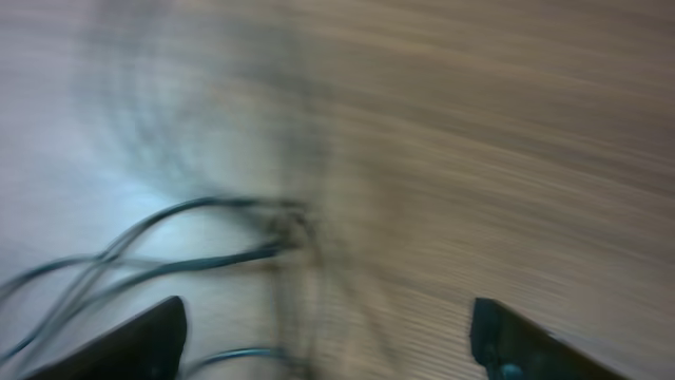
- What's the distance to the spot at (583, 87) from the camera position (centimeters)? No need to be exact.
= 22
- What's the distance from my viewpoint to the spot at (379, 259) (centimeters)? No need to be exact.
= 19
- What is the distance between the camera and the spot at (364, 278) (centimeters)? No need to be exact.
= 19
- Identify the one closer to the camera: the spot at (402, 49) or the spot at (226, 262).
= spot at (226, 262)
